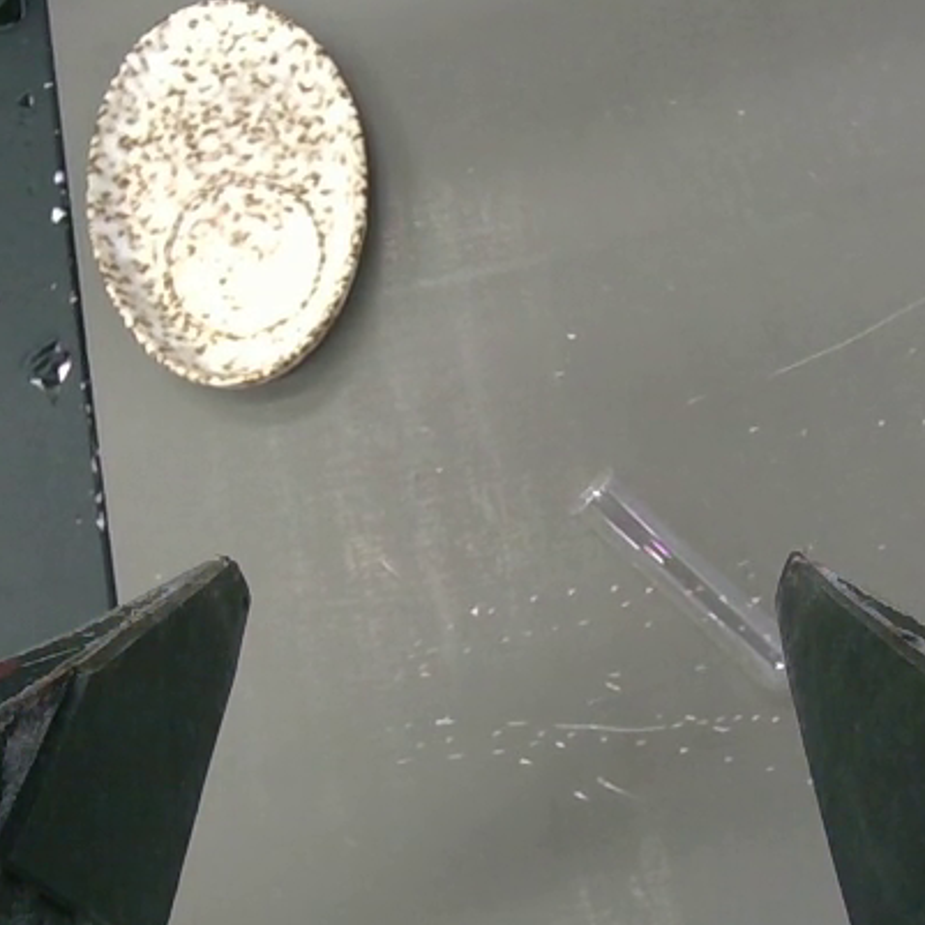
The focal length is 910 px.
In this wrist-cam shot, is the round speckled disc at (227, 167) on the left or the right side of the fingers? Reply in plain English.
To reach the round speckled disc at (227, 167), the hand has to go left.
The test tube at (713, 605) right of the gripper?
yes
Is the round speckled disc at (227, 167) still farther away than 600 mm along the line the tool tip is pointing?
no
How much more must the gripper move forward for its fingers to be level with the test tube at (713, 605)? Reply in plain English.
Measured along the approach axis, the fingertips are short of the test tube at (713, 605) by 9 cm.
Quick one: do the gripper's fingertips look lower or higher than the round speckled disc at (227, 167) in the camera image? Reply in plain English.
The gripper's fingertips are lower in the camera image.
